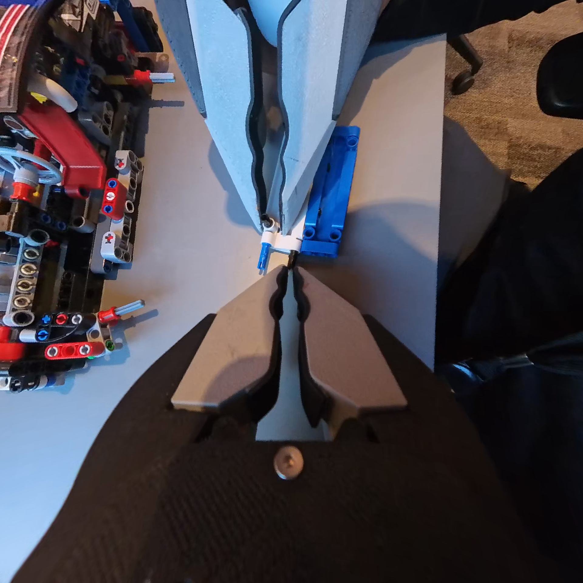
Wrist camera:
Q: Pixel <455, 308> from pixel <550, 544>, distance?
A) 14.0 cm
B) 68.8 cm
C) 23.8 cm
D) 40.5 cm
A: A) 14.0 cm
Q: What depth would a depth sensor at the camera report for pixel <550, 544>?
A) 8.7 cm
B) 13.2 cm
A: B) 13.2 cm
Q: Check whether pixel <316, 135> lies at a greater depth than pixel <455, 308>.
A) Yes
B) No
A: B) No
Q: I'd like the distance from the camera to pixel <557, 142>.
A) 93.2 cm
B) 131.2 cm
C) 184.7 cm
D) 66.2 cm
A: A) 93.2 cm
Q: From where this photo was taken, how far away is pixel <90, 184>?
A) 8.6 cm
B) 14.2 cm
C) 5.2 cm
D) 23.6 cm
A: B) 14.2 cm
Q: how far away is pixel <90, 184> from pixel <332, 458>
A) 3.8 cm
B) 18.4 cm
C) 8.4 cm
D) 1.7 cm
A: B) 18.4 cm
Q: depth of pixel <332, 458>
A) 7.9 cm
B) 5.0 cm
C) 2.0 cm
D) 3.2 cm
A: B) 5.0 cm
